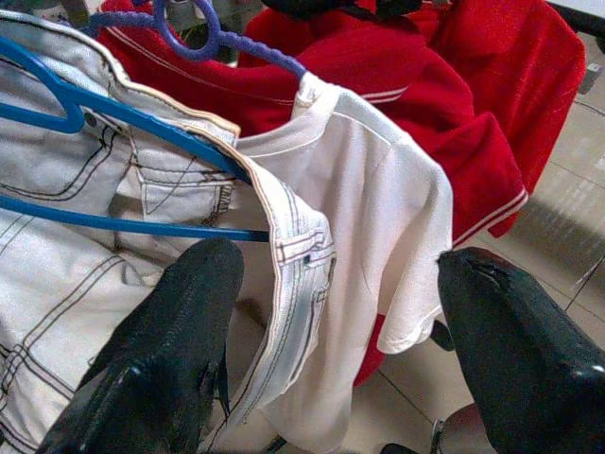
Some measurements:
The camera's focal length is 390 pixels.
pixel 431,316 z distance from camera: 32.4 cm
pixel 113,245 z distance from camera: 32.3 cm
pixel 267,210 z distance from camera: 19.0 cm
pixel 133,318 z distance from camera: 6.8 cm
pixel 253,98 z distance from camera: 29.1 cm
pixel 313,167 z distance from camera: 25.4 cm
